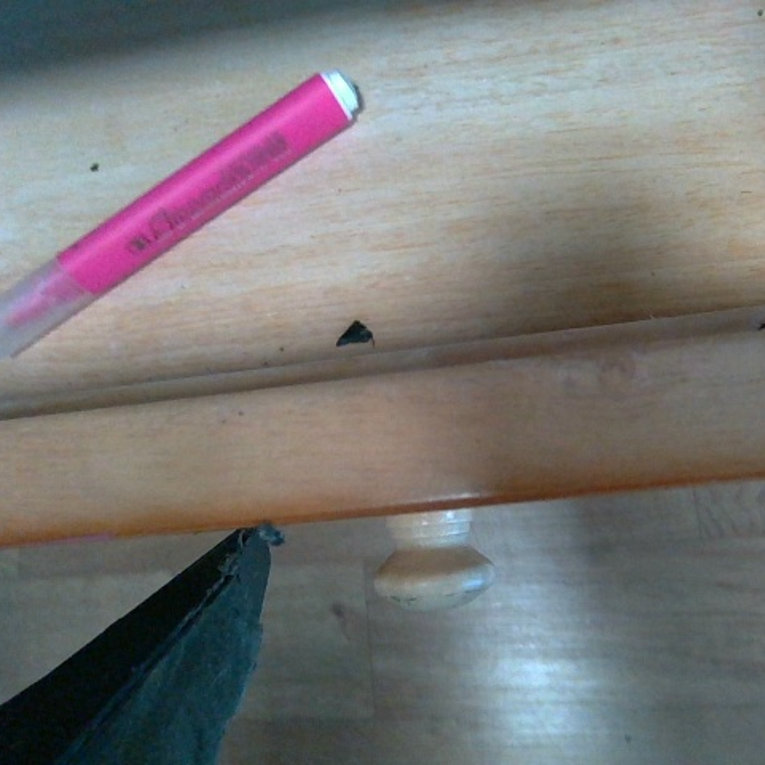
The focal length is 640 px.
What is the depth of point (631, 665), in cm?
42.6
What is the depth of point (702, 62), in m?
0.181
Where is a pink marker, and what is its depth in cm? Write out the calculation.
Location: (168, 207)
Endpoints: (147, 191), (180, 240)
Size in the image = √((180 − 147)² + (240 − 191)²) = 59 px
Actual size ≈ 1.7 cm
Distance = focal length × actual size / size in the image = 640 × 1.7 / 59 = 18.4 cm
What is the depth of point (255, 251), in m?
0.187
